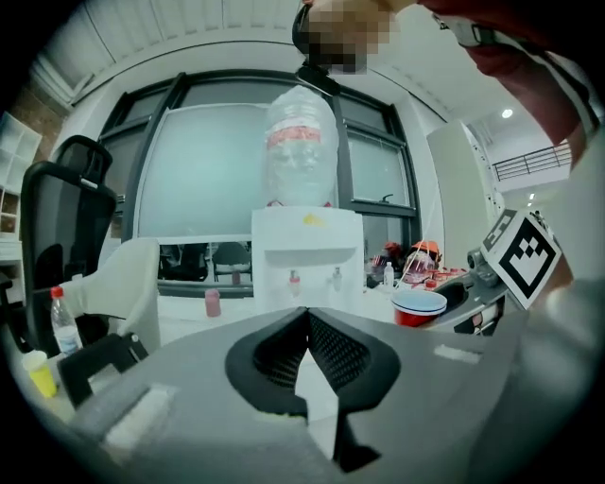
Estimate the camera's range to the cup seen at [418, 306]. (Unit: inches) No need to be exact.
roughly 5in
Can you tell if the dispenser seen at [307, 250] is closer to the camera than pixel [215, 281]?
yes
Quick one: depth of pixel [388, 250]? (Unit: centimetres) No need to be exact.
roughly 148cm
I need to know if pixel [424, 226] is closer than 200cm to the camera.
yes
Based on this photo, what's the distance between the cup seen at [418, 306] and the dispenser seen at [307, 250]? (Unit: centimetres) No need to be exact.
roughly 25cm
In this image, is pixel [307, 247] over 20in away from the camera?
no
